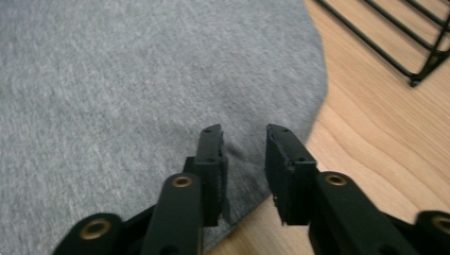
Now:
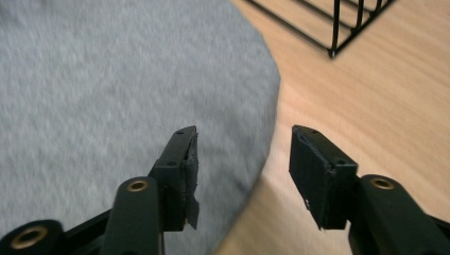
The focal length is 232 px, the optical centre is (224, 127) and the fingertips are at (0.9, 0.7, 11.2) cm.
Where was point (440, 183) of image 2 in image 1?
out of view
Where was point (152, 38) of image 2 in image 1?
[201, 8]
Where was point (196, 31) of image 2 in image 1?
[251, 13]
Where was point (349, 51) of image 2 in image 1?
[433, 81]
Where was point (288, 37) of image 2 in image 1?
[363, 53]
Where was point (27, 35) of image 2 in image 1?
out of view
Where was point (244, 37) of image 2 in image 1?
[301, 35]
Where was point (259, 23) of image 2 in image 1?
[325, 27]
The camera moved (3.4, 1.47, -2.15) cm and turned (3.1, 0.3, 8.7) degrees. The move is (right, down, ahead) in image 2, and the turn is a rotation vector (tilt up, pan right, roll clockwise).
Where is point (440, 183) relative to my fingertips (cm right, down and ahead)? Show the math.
Match in image 1: out of view, so can't triangulate
Depth: about 12.7 cm
Right of the camera: about 12.0 cm
Down from the camera: about 3.1 cm
Offset = (right, down, depth) - fingertips = (12.0, 3.1, 12.7) - (0.9, 0.7, 11.2) = (11.1, 2.4, 1.5) cm
Between the fingers? no
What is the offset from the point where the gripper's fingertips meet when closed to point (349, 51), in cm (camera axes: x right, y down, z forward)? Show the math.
Match in image 1: (433, 81)
Lens distortion: small
Without the rotation = (433, 81) rotated by (-3.1, -0.3, -8.7) degrees = (420, 64)
Shift in x = 420 - 349 = 71 px
Pixels from centre = 420 - 224 = 196 px
Depth = (focal length * move right - pixels from centre * move ahead) / shift = (232 * 3.4 - 196 * (-2.15)) / 71 = (788.8 - (-421.4)) / 71 = 1210.2 / 71 = 17.0 cm
Right of the camera = (x - centre x) * depth / focal length = (349 - 224) * 17.0 / 232 = 9.2 cm
Down from the camera = (y - centre y) * depth / focal length = (51 - 127) * 17.0 / 232 = -5.6 cm
Offset = (right, down, depth) - fingertips = (9.2, -5.6, 17.0) - (0.9, 0.7, 11.2) = (8.3, -6.3, 5.8) cm
Between the fingers? no
